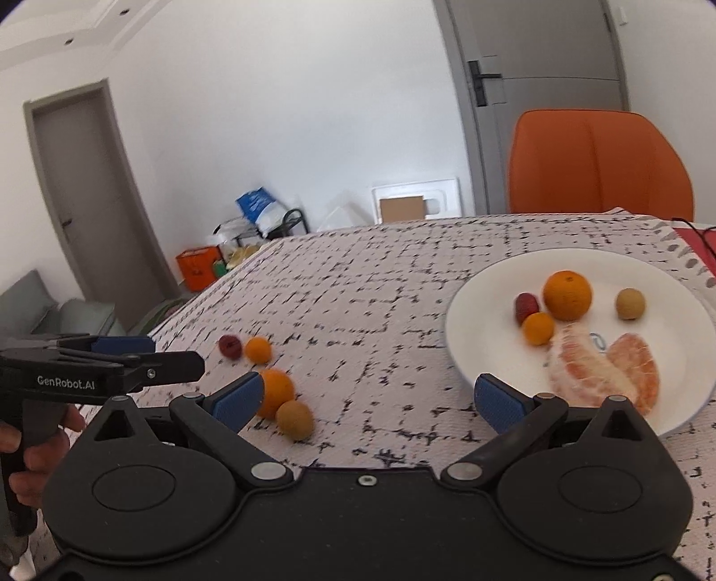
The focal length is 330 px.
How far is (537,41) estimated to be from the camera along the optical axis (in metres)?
1.05

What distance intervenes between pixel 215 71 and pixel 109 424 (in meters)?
2.31

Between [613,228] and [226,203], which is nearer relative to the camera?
[613,228]

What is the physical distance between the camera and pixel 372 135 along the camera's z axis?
1.60 metres

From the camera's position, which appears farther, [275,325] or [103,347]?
[275,325]

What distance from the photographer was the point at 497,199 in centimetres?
154.2

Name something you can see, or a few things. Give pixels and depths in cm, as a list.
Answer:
- tan round fruit (294,419): 19.9 cm
- white plate (475,313): 23.9 cm

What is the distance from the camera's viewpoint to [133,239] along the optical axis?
85.59 inches

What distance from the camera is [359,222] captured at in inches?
68.45

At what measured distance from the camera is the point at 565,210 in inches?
23.63

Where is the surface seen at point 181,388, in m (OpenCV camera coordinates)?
(-0.180, 0.090, 0.280)

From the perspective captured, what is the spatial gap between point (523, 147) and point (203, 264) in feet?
7.55

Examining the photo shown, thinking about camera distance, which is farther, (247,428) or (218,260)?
(218,260)

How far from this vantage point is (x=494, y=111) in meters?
1.32

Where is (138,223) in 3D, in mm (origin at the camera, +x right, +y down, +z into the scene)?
(-1851, -580, 2193)

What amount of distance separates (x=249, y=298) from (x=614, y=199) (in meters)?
0.76

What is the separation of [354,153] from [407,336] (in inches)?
63.99

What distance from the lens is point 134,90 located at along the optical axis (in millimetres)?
1811
